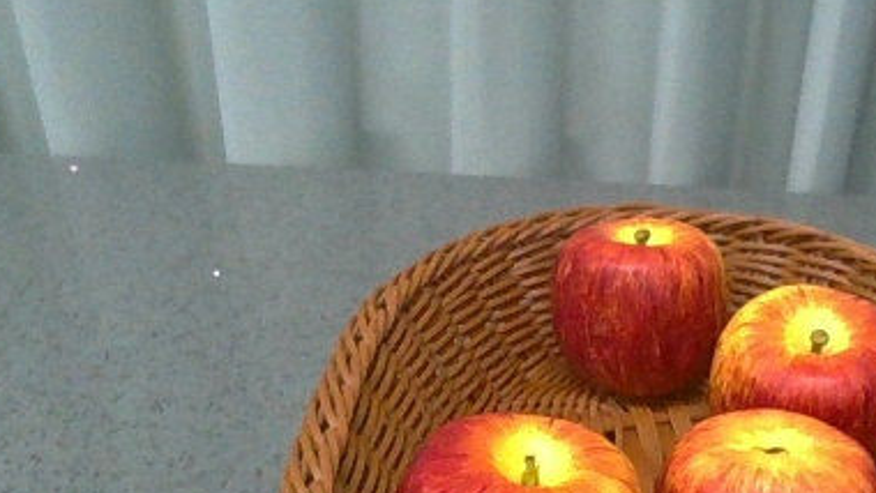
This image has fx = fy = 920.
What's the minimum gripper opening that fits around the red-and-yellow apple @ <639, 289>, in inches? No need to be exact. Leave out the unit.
3
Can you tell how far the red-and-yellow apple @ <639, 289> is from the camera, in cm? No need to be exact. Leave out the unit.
34
